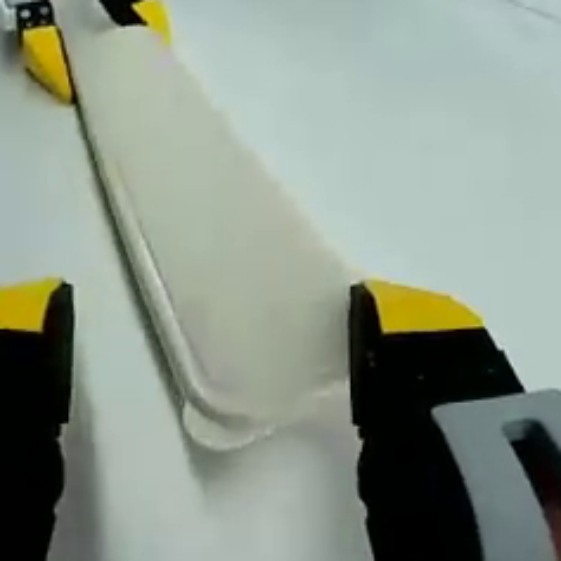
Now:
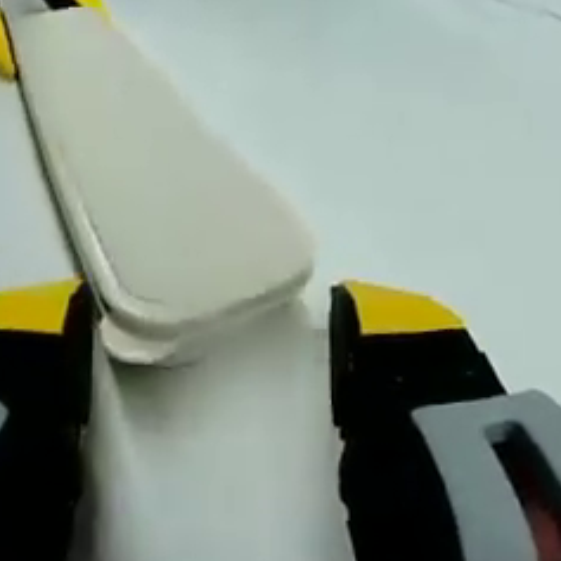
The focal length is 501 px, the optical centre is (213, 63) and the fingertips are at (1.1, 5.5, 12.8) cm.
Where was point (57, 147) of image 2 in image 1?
[116, 175]
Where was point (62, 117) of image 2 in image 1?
[121, 142]
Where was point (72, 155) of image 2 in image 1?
[129, 182]
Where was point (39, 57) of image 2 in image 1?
[99, 81]
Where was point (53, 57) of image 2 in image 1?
[114, 82]
